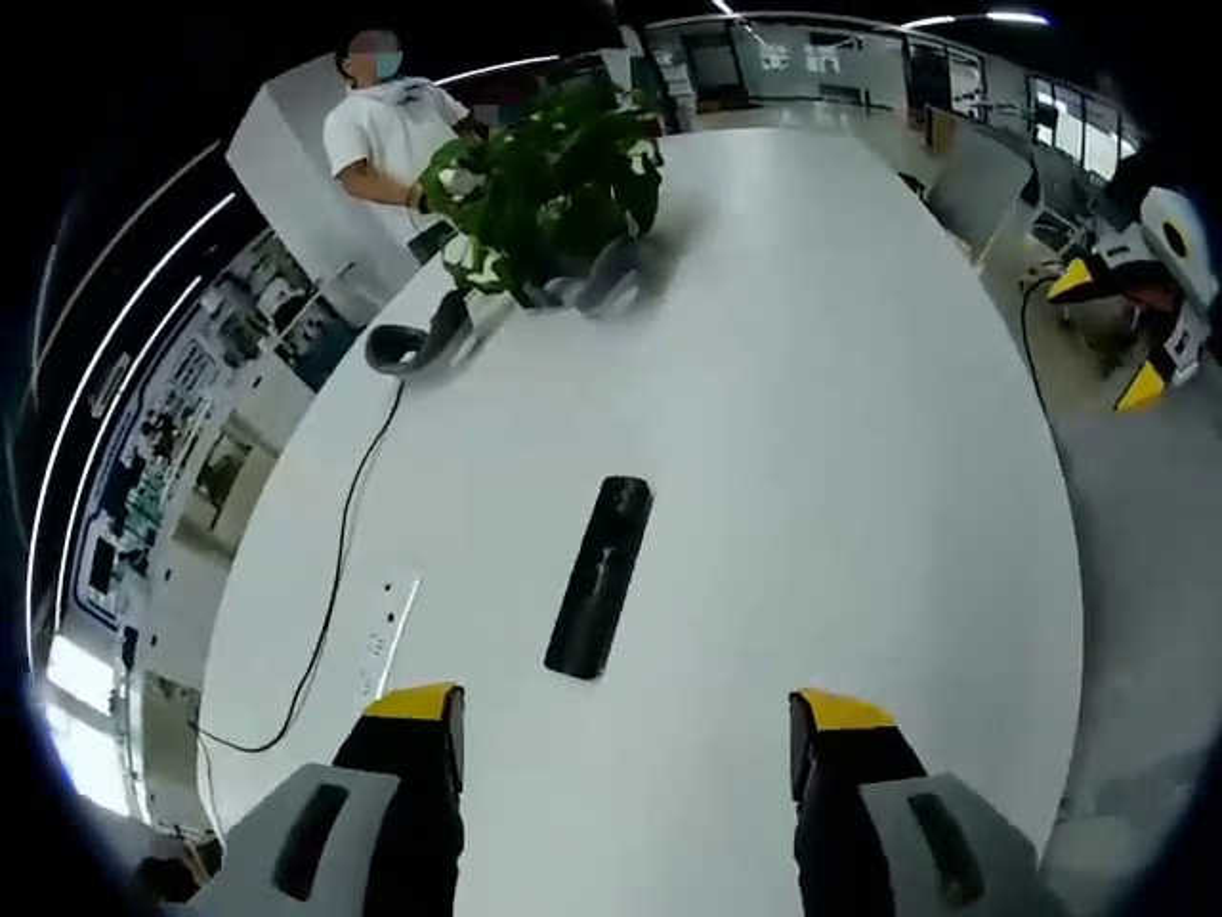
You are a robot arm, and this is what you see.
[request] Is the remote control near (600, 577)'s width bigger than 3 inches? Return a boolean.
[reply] false
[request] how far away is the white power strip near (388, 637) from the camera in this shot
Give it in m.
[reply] 0.307 meters
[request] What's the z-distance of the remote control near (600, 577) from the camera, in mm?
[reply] 275 millimeters
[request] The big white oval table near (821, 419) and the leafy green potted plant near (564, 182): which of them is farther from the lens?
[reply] the leafy green potted plant
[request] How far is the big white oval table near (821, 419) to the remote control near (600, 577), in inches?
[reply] 8.3 inches
